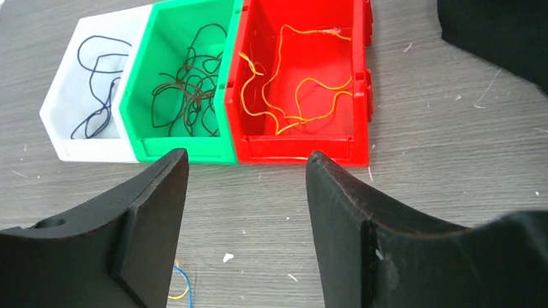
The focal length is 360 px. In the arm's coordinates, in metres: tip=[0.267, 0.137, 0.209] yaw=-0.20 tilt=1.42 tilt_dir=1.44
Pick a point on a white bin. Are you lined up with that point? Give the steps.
White bin: at (71, 103)
Spot straight below the gripper: (338, 244)
Offset right in the picture ≈ -0.296 m
Offset up in the picture ≈ 0.177 m
Picture right, in the arm's axes = (cos(yaw), sin(yaw)) = (cos(-0.20), sin(-0.20)) = (0.980, -0.199)
Picture up, in the arm's axes = (-sin(yaw), cos(yaw)) = (0.199, 0.980)
Move = offset right × picture right + offset up × picture up = -0.296 × (0.980, -0.199) + 0.177 × (0.199, 0.980) = (-0.255, 0.232) m
Goal = tip + move = (0.267, 0.137) + (-0.255, 0.232) = (0.012, 0.369) m
Distance to move = √((-0.255)² + 0.232²) = 0.345 m
Lined up (within 0.02 m)? 0.345 ≥ 0.02, so no
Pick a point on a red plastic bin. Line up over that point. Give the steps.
Red plastic bin: at (316, 2)
Spot straight below the gripper: (338, 244)
Offset right in the picture ≈ 0.016 m, after correcting for the viewing angle (in raw pixels, the point is left of the landing spot)
Offset up in the picture ≈ 0.230 m
Picture right, in the arm's axes = (cos(yaw), sin(yaw)) = (cos(-0.20), sin(-0.20)) = (0.980, -0.199)
Picture up, in the arm's axes = (-sin(yaw), cos(yaw)) = (0.199, 0.980)
Move = offset right × picture right + offset up × picture up = 0.016 × (0.980, -0.199) + 0.230 × (0.199, 0.980) = (0.061, 0.222) m
Goal = tip + move = (0.267, 0.137) + (0.061, 0.222) = (0.328, 0.359) m
Distance to move = √(0.061² + 0.222²) = 0.230 m
Lined up before the move (within 0.02 m)? 0.230 ≥ 0.02, so no
